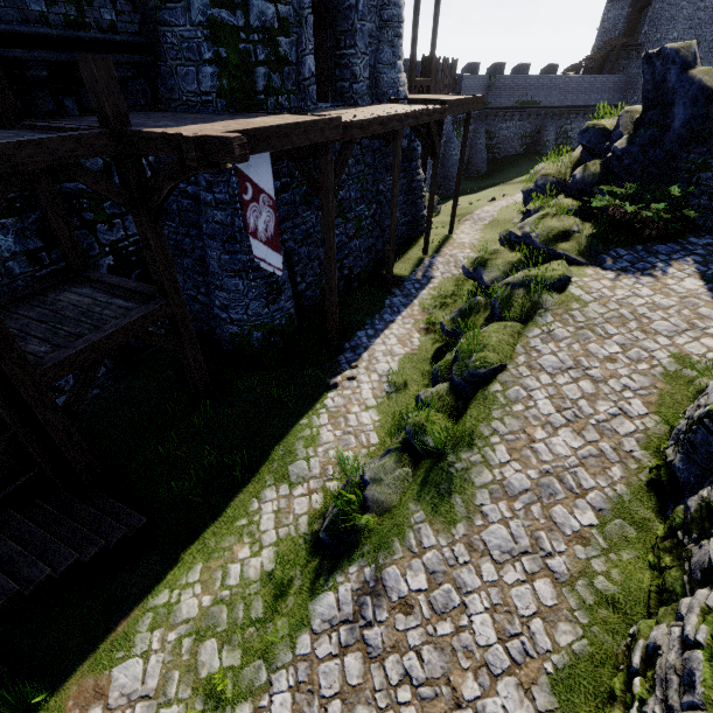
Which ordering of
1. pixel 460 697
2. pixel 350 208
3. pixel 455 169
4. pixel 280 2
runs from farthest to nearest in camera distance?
1. pixel 455 169
2. pixel 350 208
3. pixel 280 2
4. pixel 460 697

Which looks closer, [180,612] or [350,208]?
[180,612]

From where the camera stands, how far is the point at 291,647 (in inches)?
207

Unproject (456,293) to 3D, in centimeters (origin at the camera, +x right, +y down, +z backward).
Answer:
(383, -242, -1430)

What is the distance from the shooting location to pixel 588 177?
13191 millimetres

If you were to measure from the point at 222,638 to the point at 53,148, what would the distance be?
7.56m

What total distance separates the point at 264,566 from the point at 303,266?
866cm

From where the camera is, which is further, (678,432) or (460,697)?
(678,432)

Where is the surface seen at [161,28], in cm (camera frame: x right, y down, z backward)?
(-467, -785, -890)

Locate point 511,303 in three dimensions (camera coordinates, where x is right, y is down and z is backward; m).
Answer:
(4.05, -1.38, -9.76)

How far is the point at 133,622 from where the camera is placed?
18.7ft

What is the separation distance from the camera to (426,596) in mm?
5389

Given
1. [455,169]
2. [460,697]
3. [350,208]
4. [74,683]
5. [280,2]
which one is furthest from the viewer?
[455,169]

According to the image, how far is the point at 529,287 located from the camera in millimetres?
9951

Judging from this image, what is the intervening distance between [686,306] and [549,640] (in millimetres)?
8037

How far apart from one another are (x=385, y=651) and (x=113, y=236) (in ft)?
36.6

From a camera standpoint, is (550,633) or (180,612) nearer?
(550,633)

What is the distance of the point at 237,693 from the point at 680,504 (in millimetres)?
6615

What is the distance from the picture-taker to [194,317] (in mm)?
12212

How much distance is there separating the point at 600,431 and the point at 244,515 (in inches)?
269

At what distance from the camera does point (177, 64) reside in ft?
30.2

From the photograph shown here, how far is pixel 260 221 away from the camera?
7654 millimetres

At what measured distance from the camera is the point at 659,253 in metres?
10.6
